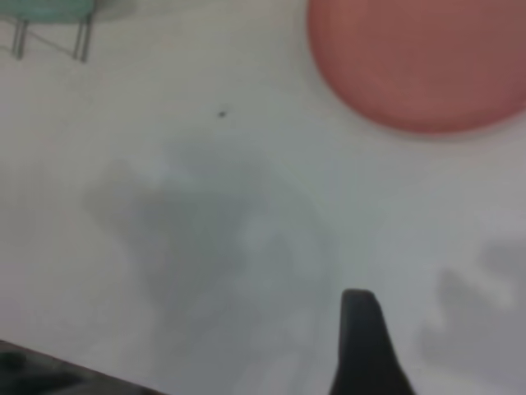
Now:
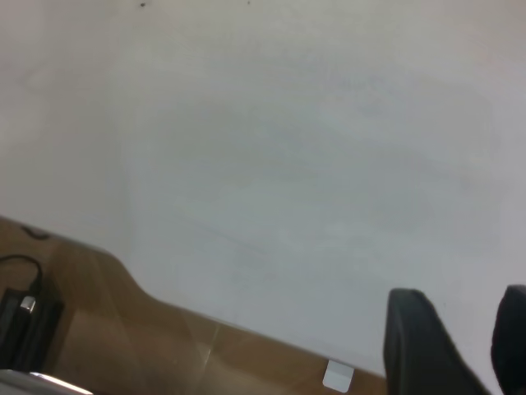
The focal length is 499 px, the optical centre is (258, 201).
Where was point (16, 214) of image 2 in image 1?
[150, 381]
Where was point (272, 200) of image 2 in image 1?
[412, 341]
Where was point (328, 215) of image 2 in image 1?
[490, 354]
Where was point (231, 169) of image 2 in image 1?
hidden
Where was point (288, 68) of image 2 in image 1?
[399, 155]
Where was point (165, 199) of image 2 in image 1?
[288, 351]
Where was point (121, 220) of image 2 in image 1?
[247, 381]
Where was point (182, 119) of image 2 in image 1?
[286, 248]
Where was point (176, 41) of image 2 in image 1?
[260, 150]
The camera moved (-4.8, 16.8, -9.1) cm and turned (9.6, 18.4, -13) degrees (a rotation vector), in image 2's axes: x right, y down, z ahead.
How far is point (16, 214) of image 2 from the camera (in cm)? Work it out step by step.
Match in image 1: (150, 381)
Lens distortion: small
Without the rotation = (150, 381) rotated by (-9.6, -18.4, 13) degrees = (-116, 463)
Disparity in y = 463 - 214 = 249 px
Pixels from centre = 463 - 201 = 262 px
Depth = (focal length · move down - pixels from centre · move ahead) / disparity = (499 · 16.8 - 262 · (-9.1)) / 249 = (8383.2 - (-2384.2)) / 249 = 10767.4 / 249 = 43.2 cm
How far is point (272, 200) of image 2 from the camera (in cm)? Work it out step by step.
Match in image 1: (412, 341)
Lens distortion: small
Without the rotation = (412, 341) rotated by (-9.6, -18.4, 13) degrees = (207, 444)
Disparity in y = 444 - 200 = 244 px
Pixels from centre = 444 - 201 = 243 px
Depth = (focal length · move down - pixels from centre · move ahead) / disparity = (499 · 16.8 - 243 · (-9.1)) / 244 = (8383.2 - (-2211.3)) / 244 = 10594.5 / 244 = 43.4 cm
